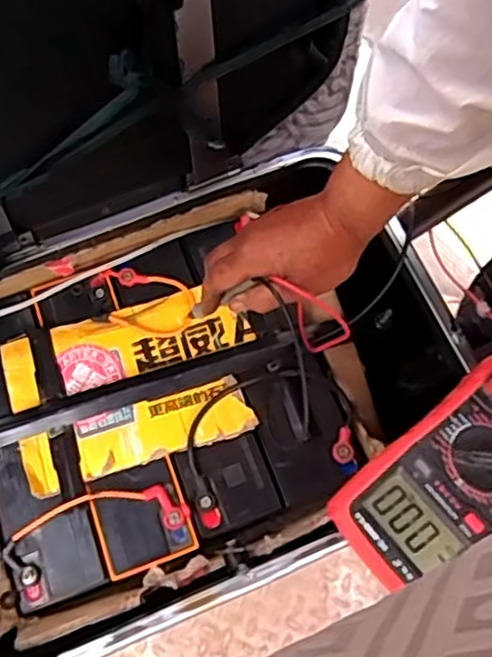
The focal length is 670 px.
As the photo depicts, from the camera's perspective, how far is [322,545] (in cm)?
53.4

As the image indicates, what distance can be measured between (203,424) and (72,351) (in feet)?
0.450

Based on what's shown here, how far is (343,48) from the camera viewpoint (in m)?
0.535

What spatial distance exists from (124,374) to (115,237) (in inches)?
5.04

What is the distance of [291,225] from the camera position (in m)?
0.492

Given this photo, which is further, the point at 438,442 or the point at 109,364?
the point at 109,364

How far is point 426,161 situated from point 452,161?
15 mm

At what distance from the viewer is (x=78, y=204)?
0.556 metres

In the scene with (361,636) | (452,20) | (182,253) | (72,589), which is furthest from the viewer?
(182,253)

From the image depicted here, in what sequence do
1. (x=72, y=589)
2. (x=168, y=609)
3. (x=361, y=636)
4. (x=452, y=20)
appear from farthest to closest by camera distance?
(x=72, y=589)
(x=168, y=609)
(x=452, y=20)
(x=361, y=636)

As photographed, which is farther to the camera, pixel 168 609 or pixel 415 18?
pixel 168 609

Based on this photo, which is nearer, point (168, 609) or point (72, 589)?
point (168, 609)

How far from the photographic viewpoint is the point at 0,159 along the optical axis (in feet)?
1.552

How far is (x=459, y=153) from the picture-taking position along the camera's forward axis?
41.2cm

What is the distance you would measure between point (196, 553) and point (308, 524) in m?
0.097

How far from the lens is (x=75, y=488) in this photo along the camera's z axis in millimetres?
584

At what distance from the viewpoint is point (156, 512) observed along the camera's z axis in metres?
0.587

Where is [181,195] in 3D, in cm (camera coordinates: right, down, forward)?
(-6.0, -12.2, 59.0)

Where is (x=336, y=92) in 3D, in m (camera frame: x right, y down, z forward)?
(0.077, -0.207, 0.570)

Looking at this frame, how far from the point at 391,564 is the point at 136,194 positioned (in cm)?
34.5

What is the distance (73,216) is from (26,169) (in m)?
0.082

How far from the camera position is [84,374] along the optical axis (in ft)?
2.013

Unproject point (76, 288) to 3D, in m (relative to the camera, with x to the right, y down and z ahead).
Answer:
(-0.165, -0.041, 0.631)
